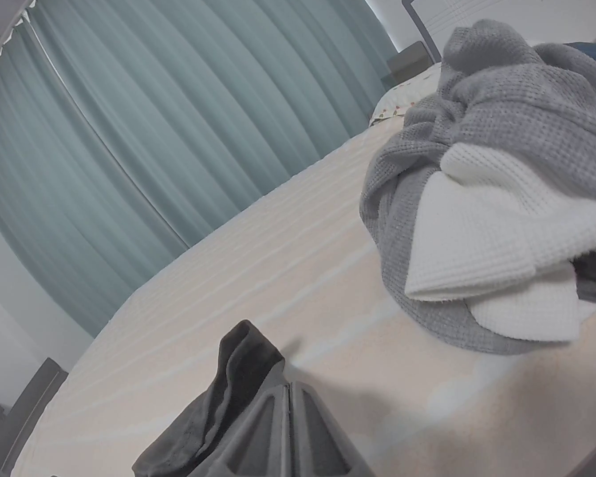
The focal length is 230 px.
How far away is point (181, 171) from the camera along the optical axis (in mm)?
1256

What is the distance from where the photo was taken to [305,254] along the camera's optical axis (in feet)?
0.982

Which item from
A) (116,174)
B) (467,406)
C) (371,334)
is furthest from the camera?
(116,174)

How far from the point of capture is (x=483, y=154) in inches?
3.28

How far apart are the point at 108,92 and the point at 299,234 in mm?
1577

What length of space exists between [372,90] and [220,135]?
35.72 inches

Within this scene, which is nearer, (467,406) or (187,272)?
(467,406)

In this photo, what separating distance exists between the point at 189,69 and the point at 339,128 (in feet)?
2.924

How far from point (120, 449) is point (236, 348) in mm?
215

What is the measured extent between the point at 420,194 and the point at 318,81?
1312 millimetres

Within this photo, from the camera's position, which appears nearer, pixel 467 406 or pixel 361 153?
pixel 467 406

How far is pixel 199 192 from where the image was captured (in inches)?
51.68

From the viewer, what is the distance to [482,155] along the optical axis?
8.4 cm

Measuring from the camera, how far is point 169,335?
1.070 feet

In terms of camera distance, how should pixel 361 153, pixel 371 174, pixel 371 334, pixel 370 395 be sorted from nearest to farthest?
pixel 370 395 → pixel 371 334 → pixel 371 174 → pixel 361 153

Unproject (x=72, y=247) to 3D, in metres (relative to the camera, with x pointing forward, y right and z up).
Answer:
(1.346, -1.785, -0.013)

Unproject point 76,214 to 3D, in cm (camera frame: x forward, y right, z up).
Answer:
(125.9, -161.3, 23.2)

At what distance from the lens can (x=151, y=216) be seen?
52.51 inches

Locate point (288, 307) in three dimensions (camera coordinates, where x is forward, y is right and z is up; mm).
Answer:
(221, -9, -68)

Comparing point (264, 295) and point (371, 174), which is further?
point (264, 295)

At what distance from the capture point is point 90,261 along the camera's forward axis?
1.409 meters

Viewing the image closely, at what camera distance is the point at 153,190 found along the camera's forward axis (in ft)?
4.182

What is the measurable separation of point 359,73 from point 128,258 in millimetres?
1944
